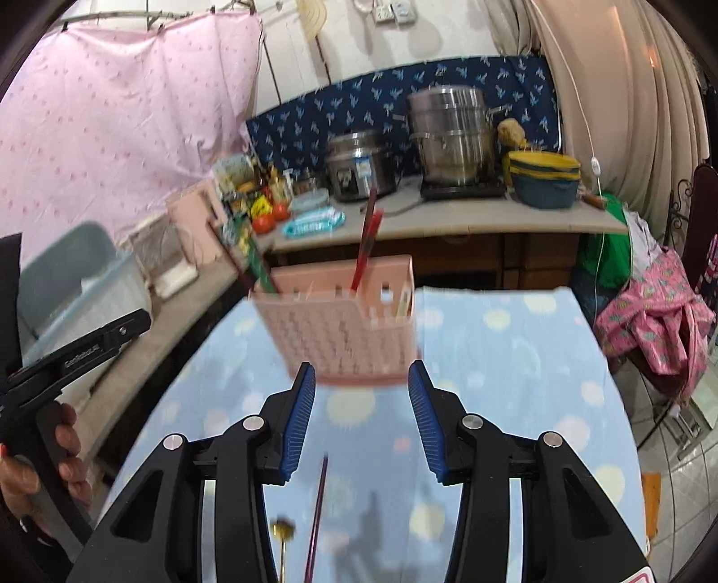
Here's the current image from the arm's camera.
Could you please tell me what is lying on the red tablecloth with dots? The dotted tablecloth is light blue, not red.
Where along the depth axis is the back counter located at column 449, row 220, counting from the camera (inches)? 26.9 inches
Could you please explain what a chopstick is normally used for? A chopstick is normally used as one of a pair to pick up and eat food.
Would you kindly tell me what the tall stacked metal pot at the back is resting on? The tall metal pot is on a black stove-like base on the back counter.
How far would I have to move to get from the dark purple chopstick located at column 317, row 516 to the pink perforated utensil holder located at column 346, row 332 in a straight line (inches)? 7.9 inches
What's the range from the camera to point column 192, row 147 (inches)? 34.8 inches
